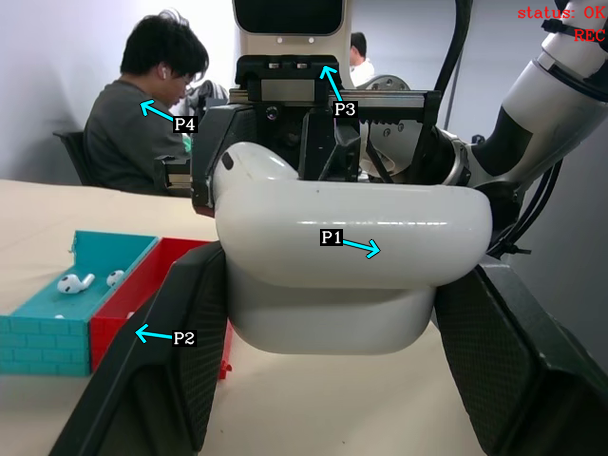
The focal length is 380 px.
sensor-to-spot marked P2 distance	0.063 metres
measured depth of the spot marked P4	0.923 metres
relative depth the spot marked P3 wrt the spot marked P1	0.080 metres
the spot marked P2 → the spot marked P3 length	0.121 metres
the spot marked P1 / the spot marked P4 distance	1.003 metres
